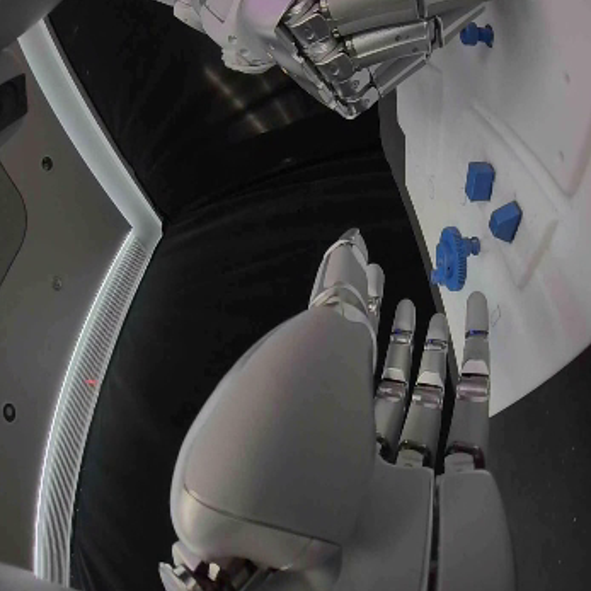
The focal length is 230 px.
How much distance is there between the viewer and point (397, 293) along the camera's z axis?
678 millimetres

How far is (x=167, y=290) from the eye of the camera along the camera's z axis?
1.184 meters

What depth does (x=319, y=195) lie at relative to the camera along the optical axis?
1.068 m

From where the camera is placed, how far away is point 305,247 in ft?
3.038

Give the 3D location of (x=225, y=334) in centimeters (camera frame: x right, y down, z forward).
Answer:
(-26.8, 11.8, 86.2)

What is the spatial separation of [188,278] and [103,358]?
2.565 ft

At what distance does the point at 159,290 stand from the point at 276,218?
2.495ft

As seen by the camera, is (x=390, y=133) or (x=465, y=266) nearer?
(x=465, y=266)

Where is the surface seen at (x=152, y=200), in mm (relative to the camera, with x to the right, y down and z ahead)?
(-1037, -560, 1462)

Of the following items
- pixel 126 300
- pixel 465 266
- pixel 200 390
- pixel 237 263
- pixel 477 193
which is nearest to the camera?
pixel 477 193

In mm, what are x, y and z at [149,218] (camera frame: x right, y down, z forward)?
(-1044, -445, 1447)

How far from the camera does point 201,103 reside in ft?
3.403

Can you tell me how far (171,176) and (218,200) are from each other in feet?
1.180

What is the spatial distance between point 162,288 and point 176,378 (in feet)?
1.814

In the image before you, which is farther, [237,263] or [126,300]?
[126,300]

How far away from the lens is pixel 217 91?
99.9 cm

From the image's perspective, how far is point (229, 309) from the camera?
0.923 meters

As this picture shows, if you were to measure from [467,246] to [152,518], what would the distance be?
3.463 feet

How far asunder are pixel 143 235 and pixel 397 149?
1.639m

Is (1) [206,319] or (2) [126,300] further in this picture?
(2) [126,300]

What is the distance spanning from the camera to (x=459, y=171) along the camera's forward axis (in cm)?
17.5

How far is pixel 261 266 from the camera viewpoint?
97.1 centimetres

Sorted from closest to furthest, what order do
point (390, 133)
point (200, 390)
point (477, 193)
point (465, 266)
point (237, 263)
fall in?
point (477, 193)
point (465, 266)
point (390, 133)
point (200, 390)
point (237, 263)
